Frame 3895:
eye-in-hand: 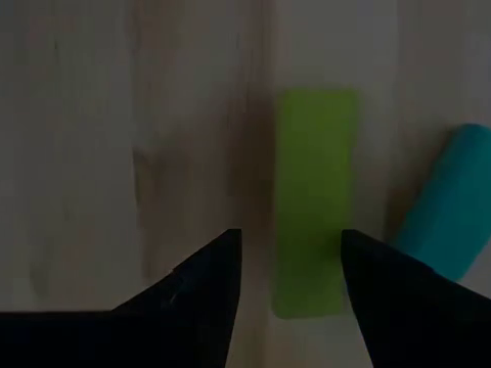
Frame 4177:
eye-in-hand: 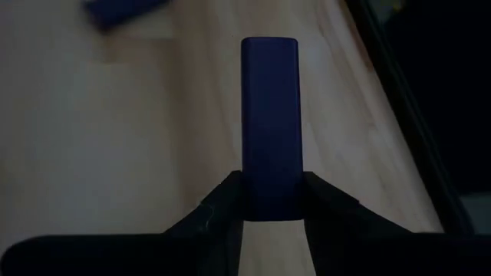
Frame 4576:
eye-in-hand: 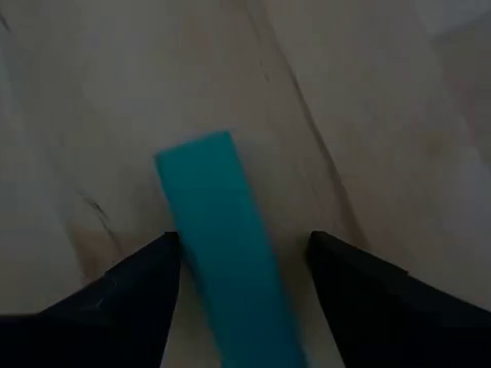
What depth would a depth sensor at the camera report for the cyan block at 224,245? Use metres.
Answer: 0.094
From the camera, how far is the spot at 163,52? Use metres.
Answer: 0.111
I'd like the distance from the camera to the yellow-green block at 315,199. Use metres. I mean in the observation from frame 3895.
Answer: 0.102
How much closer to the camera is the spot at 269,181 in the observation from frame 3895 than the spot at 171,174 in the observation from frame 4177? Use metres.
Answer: 0.079
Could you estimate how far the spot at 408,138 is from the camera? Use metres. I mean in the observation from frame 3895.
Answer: 0.110
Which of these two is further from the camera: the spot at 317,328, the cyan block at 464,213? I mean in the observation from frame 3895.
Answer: spot at 317,328
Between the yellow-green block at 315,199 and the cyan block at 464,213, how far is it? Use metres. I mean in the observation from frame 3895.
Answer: 0.047
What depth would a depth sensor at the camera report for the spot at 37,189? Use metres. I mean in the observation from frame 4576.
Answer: 0.108
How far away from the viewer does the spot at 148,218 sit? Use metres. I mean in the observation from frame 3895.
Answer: 0.124
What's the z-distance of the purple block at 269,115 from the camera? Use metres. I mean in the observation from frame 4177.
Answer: 0.099
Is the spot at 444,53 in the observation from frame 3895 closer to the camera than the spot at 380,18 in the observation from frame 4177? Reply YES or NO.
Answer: YES
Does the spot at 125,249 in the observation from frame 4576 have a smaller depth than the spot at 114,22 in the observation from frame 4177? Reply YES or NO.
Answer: YES
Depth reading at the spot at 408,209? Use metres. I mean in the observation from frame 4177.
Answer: 0.271
